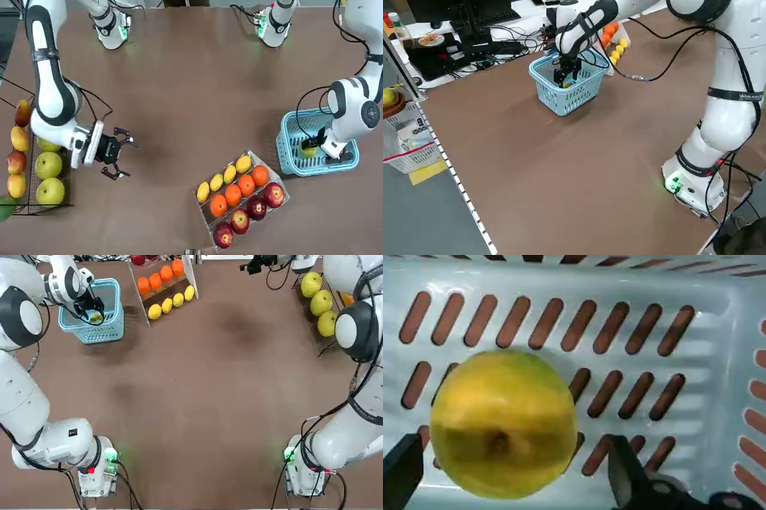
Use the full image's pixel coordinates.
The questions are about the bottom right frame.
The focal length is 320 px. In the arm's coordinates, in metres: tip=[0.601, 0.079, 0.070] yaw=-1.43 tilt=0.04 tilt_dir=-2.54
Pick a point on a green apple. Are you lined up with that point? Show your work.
Green apple: at (503, 425)
Going straight down, the gripper lands at: (518, 437)
Gap right in the image: about -0.007 m
Gap up in the image: about 0.007 m
Image right, in the arm's axes = (cos(yaw), sin(yaw)) = (cos(-1.43), sin(-1.43)) = (0.140, -0.990)
Image up, in the arm's axes = (-sin(yaw), cos(yaw)) = (0.990, 0.140)
Move = gap right * image right + gap up * image up = -0.007 * (0.140, -0.990) + 0.007 * (0.990, 0.140) = (0.006, 0.008) m
Goal = tip + move = (0.601, 0.079) + (0.006, 0.008) = (0.607, 0.087) m
Distance to move = sqrt(0.006^2 + 0.008^2) = 0.010 m
Lined up (within 0.02 m)? 0.010 < 0.02, so yes
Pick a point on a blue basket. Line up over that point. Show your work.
Blue basket: at (733, 311)
Going straight down, the gripper lands at: (518, 437)
Gap right in the image: about 0.138 m
Gap up in the image: about 0.056 m
Image right, in the arm's axes = (cos(yaw), sin(yaw)) = (cos(-1.43), sin(-1.43)) = (0.140, -0.990)
Image up, in the arm's axes = (-sin(yaw), cos(yaw)) = (0.990, 0.140)
Move = gap right * image right + gap up * image up = 0.138 * (0.140, -0.990) + 0.056 * (0.990, 0.140) = (0.075, -0.129) m
Goal = tip + move = (0.601, 0.079) + (0.075, -0.129) = (0.676, -0.050) m
Distance to move = sqrt(0.075^2 + (-0.129)^2) = 0.149 m
Already lined up (within 0.02 m)? 0.149 >= 0.02, so no
